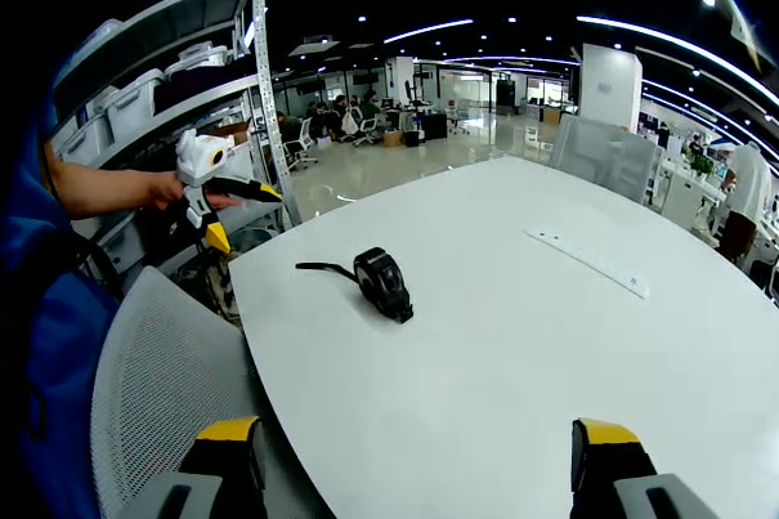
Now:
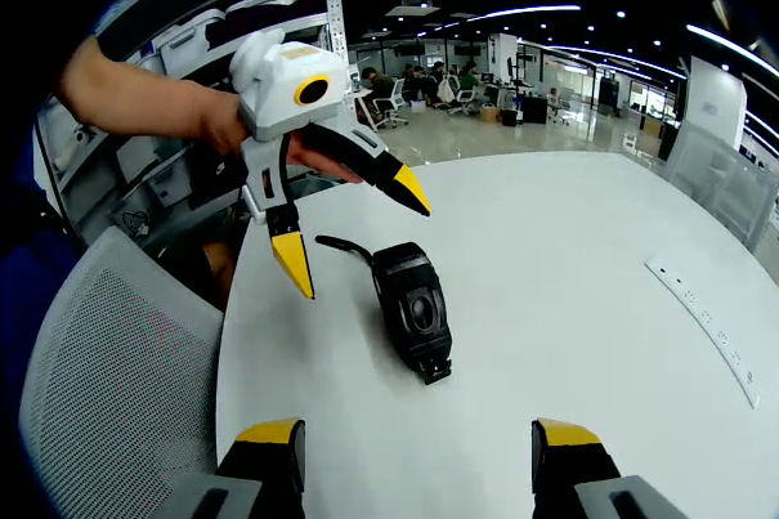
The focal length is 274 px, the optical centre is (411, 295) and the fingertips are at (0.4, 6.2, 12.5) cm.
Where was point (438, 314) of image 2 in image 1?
[400, 280]
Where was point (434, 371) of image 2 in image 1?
[404, 313]
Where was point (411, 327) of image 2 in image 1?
[387, 289]
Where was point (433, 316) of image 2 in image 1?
[398, 280]
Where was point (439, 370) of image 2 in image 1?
[406, 311]
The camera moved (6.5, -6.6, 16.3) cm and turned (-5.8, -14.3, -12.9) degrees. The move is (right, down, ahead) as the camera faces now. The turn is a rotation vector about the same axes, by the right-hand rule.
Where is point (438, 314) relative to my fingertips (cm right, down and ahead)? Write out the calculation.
Same point in image 1: (400, 280)
Lens distortion: small
Corrected for the turn = (400, 280) rotated by (5.8, 14.3, 12.9) degrees = (476, 257)
Parallax in y = 257 − 314 = -57 px
Pixels from centre = 257 − 295 = -38 px
Depth = (focal length × move down − pixels from centre × move ahead) / parallax = (274 × (-6.6) − (-38) × 16.3) / (-57) = (-1808.4 − (-619.4)) / (-57) = -1189 / (-57) = 20.9 cm
Right of the camera = (x − centre x) × depth / focal length = (438 − 411) × 20.9 / 274 = 2.1 cm
Down from the camera = (y − centre y) × depth / focal length = (314 − 295) × 20.9 / 274 = 1.4 cm
From the fingertips = (right, down, depth) − fingertips = (2.1, 1.4, 20.9) − (0.4, 6.2, 12.5) = (1.7, -4.8, 8.4) cm
Would the fingertips close on that exact spot? no
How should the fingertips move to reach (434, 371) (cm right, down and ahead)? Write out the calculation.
Same point in image 1: (404, 313)
Lens distortion: small
Corrected for the turn = (404, 313) rotated by (5.8, 14.3, 12.9) degrees = (472, 291)
Parallax in y = 291 − 371 = -80 px
Pixels from centre = 291 − 295 = -4 px
Depth = (focal length × move down − pixels from centre × move ahead) / parallax = (274 × (-6.6) − (-4) × 16.3) / (-80) = (-1808.4 − (-65.2)) / (-80) = -1743.2 / (-80) = 21.8 cm
Right of the camera ≈ 1.8 cm
Down from the camera ≈ 6.3 cm
From the fingertips = (right, down, depth) − fingertips = (1.8, 6.3, 21.8) − (0.4, 6.2, 12.5) = (1.4, 0.1, 9.3) cm
Would the fingertips close on that exact spot? no
